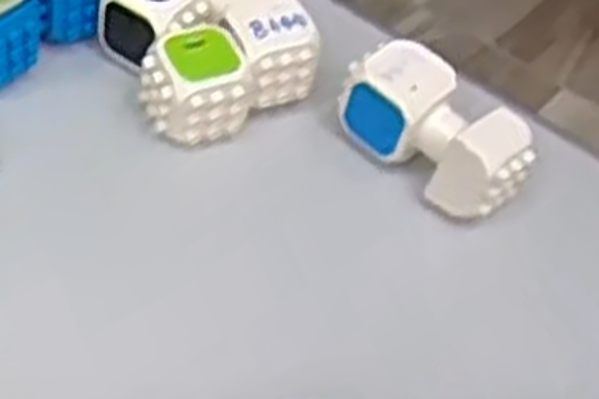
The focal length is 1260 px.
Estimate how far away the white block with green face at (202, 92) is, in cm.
45.3
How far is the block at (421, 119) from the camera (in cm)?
44.5
